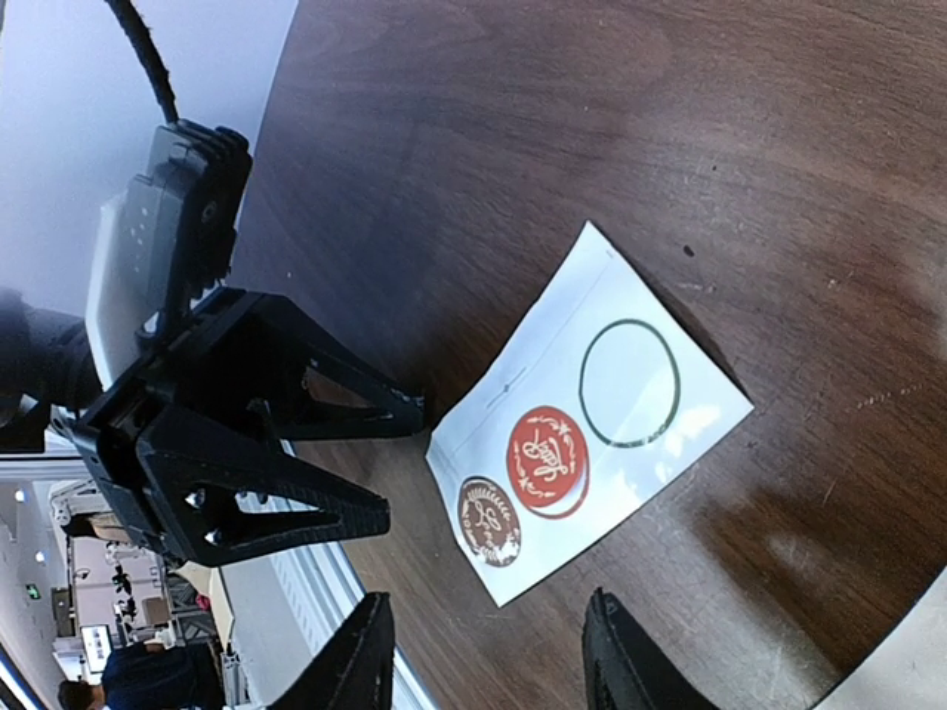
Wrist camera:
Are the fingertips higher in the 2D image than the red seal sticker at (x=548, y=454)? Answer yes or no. No.
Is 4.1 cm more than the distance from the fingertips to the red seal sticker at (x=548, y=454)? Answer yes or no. No.
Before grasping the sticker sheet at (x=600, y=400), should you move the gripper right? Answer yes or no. Yes.
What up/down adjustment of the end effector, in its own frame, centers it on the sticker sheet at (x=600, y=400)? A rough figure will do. Target offset 2 cm up.
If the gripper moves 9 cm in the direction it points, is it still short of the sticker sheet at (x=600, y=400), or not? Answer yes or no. No.
